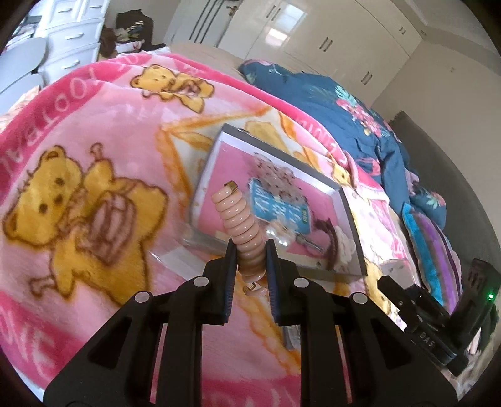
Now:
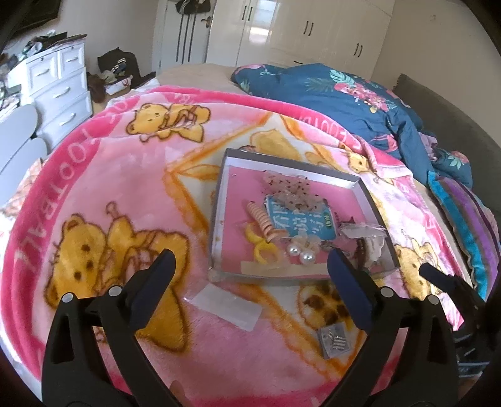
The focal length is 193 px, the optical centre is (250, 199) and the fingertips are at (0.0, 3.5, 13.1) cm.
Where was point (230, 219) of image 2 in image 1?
[213, 188]
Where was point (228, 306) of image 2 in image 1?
[195, 272]
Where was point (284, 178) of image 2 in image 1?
[272, 165]
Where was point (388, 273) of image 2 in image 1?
[352, 278]
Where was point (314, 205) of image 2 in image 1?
[295, 197]
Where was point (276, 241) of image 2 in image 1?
[254, 220]
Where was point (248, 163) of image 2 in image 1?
[240, 144]
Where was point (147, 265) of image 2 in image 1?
[120, 212]
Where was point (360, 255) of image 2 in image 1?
[332, 255]
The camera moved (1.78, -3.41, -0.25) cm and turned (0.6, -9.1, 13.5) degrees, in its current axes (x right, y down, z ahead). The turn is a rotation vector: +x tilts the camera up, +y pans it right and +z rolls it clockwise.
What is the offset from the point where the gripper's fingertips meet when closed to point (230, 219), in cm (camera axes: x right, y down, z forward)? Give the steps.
Same point in image 1: (213, 188)
Lens distortion: small
Without the rotation = (213, 188) rotated by (-0.6, 9.1, -13.5) degrees = (243, 195)
Shift in y = 195 − 219 = -24 px
Pixels from centre = 195 − 199 = -4 px
Depth = (focal length × move down − pixels from centre × move ahead) ÷ shift = (193 × (-3.41) − (-4) × (-0.25)) ÷ (-24) = (-658.13 − 1) ÷ (-24) = -659.13 ÷ (-24) = 27.5 cm
Right of the camera = (x − centre x) × depth ÷ focal length = (230 − 250) × 27.5 ÷ 193 = -2.8 cm
Down from the camera = (y − centre y) × depth ÷ focal length = (219 − 199) × 27.5 ÷ 193 = 2.8 cm
Offset = (right, down, depth) − fingertips = (-2.8, 2.8, 27.5) − (0.0, 3.5, 13.1) = (-2.8, -0.7, 14.4) cm
Between the fingers? no
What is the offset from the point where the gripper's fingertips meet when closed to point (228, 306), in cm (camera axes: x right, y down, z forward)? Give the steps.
Same point in image 1: (195, 272)
Lens distortion: too large to triangulate
Depth by eye ≈ 18.7 cm
Right of the camera ≈ -2.5 cm
Down from the camera ≈ 11.7 cm
Offset = (right, down, depth) − fingertips = (-2.5, 11.7, 18.7) − (0.0, 3.5, 13.1) = (-2.5, 8.2, 5.6) cm
Between the fingers? no
